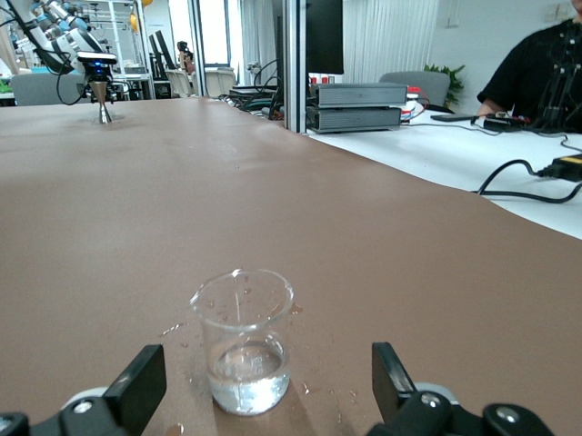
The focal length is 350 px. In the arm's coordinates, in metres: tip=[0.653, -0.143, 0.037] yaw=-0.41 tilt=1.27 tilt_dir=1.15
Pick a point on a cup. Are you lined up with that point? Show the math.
Cup: at (241, 306)
Spot straight below the gripper: (272, 415)
Gap right in the picture ≈ -0.022 m
Gap up in the picture ≈ 0.060 m
Picture right, in the arm's axes = (cos(yaw), sin(yaw)) = (cos(-0.41), sin(-0.41)) = (0.917, -0.399)
Picture up, in the arm's axes = (-sin(yaw), cos(yaw)) = (0.399, 0.917)
Move = gap right × picture right + gap up × picture up = -0.022 × (0.917, -0.399) + 0.060 × (0.399, 0.917) = (0.004, 0.064) m
Target = tip + move = (0.653, -0.143) + (0.004, 0.064) = (0.657, -0.079) m
Length of the move = √(0.004² + 0.064²) = 0.064 m
Lined up (within 0.02 m)? 0.064 ≥ 0.02, so no
